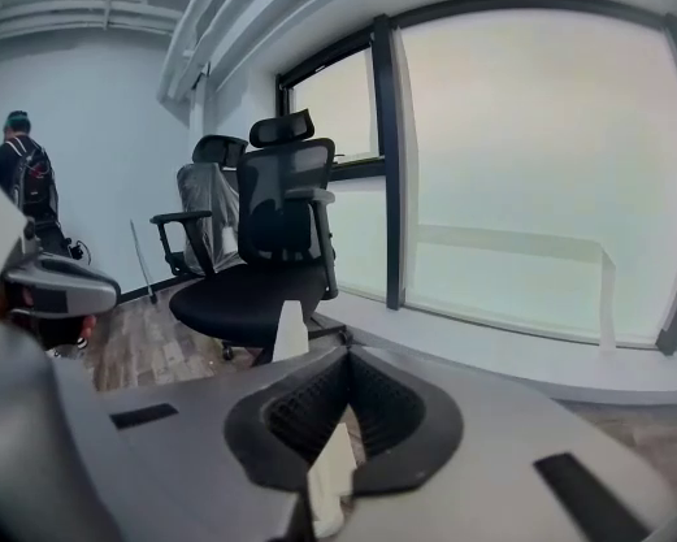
What's the distance from my viewpoint to the spot at pixel (469, 170)? No need to be exact.
Maybe 73 cm.
How far is the spot at pixel (263, 102) from where the picture was taken? No need to be exact.
That's 113 cm.
Which is farther from the spot the photo was taken from, the spot at pixel (181, 312) or the spot at pixel (241, 255)?
The spot at pixel (241, 255), it's more distant.
From the camera, how far is the spot at pixel (484, 300)? No need to be exact.
About 88 cm from the camera.
What depth does the camera see the spot at pixel (482, 105) at? No need to be exact.
Roughly 57 cm from the viewpoint.
What's the z-distance of the spot at pixel (517, 160) from the camera? No need to be exact.
About 57 cm.
If you stretched a string from the spot at pixel (181, 312) straight to the spot at pixel (469, 170), how long would it be? No need to be exact.
Approximately 127 cm.
